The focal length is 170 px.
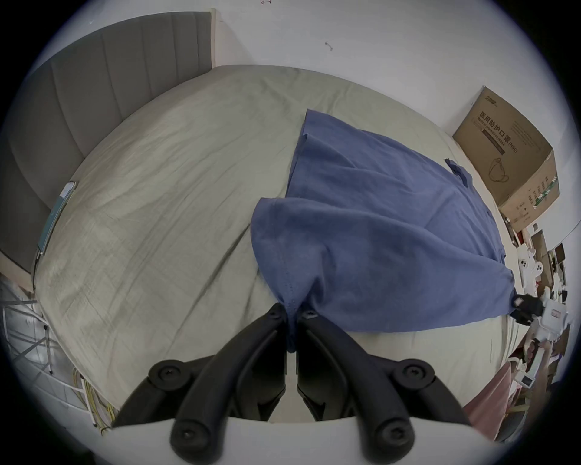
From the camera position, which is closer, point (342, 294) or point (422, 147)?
point (342, 294)

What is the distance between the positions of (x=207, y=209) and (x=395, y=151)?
33.5cm

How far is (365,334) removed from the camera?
0.13m

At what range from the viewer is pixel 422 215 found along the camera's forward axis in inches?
8.00

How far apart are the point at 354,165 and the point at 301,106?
0.684 ft

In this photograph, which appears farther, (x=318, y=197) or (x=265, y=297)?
(x=318, y=197)

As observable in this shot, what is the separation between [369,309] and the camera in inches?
5.33

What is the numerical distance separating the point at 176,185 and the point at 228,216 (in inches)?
3.35

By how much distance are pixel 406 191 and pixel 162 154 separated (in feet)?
1.23

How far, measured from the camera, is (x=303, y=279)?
130mm

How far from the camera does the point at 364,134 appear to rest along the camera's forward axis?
0.27 metres

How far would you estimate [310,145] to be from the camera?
215 millimetres

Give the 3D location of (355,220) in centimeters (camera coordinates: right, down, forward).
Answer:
(6.6, -1.3, 16.8)

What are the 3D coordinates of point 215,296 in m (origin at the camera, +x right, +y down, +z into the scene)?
(-0.061, 0.051, 0.126)

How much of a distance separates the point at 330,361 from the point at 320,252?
0.10m

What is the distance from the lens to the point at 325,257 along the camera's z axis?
0.15m

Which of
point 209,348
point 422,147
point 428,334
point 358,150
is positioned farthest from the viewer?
point 422,147

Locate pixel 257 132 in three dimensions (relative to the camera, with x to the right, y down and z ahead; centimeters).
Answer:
(-5.1, -15.8, 23.6)

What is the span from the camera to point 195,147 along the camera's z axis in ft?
0.67

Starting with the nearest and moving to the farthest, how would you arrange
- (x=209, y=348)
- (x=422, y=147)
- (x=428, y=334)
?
(x=209, y=348)
(x=428, y=334)
(x=422, y=147)

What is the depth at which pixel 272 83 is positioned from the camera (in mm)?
387

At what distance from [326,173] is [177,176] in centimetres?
18.6
